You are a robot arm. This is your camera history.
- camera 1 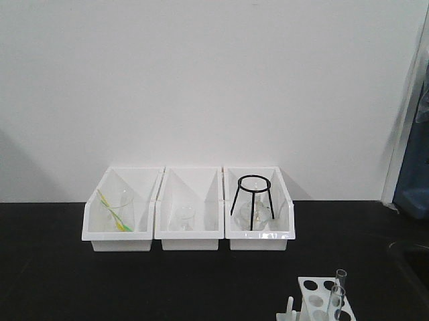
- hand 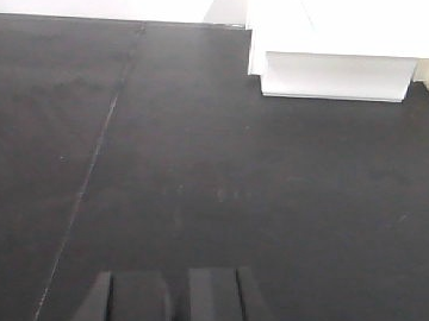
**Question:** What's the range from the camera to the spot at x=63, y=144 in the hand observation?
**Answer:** 0.463 m

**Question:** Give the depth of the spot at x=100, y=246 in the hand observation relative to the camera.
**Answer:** 0.362 m

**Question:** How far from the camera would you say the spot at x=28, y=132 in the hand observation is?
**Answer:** 0.476 m

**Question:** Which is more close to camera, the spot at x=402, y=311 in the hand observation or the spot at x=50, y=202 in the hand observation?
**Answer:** the spot at x=402, y=311 in the hand observation

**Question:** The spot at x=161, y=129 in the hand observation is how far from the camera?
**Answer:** 0.492 m

